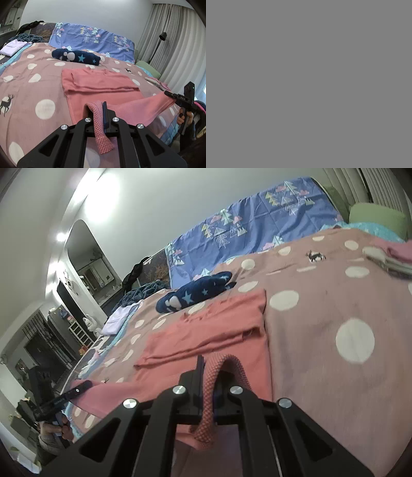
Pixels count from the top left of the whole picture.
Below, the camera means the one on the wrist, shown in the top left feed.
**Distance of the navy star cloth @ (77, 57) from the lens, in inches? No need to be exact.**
21 in

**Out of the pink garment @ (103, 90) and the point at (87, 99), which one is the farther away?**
the pink garment @ (103, 90)

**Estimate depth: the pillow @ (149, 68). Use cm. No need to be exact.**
115 cm

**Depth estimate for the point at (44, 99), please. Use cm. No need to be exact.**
20 cm

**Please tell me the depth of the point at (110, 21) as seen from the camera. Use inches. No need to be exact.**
44 in

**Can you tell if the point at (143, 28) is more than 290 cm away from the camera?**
no

